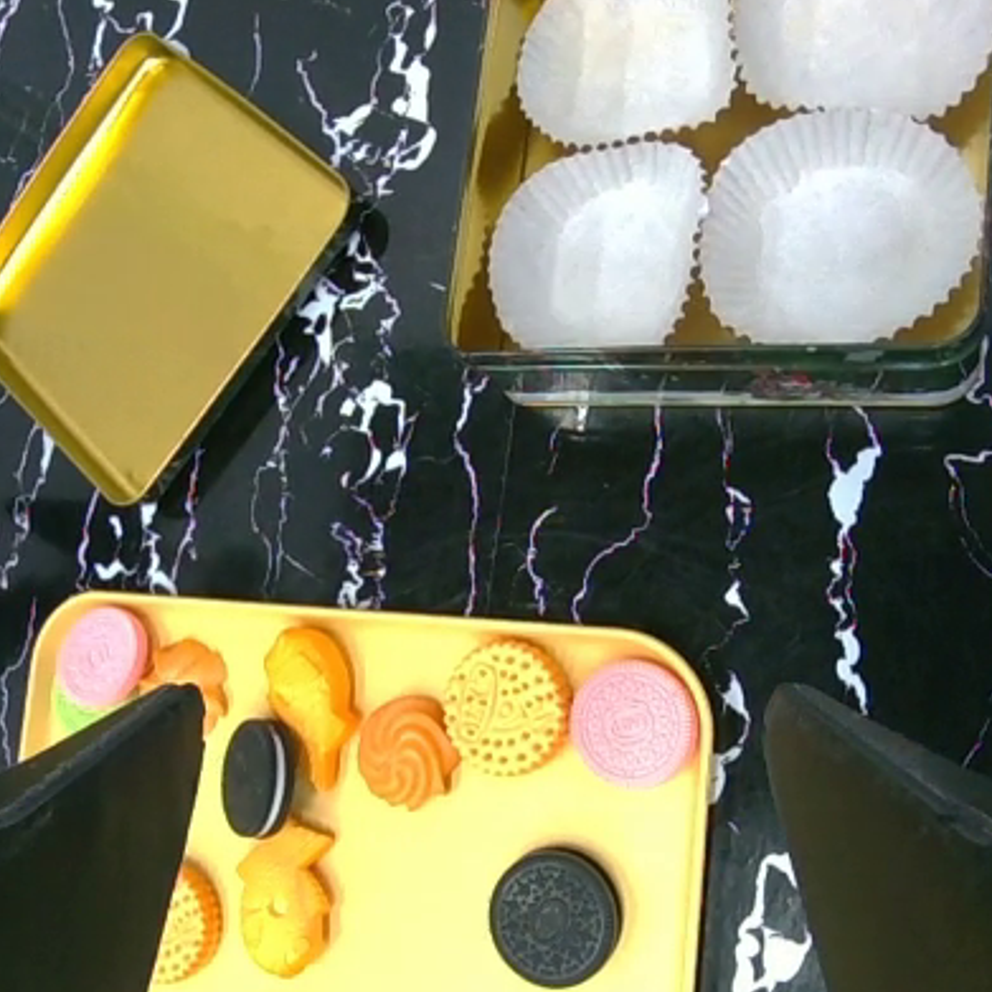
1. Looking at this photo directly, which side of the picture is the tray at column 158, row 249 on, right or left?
Left.
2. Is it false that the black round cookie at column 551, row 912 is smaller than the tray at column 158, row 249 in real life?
No.
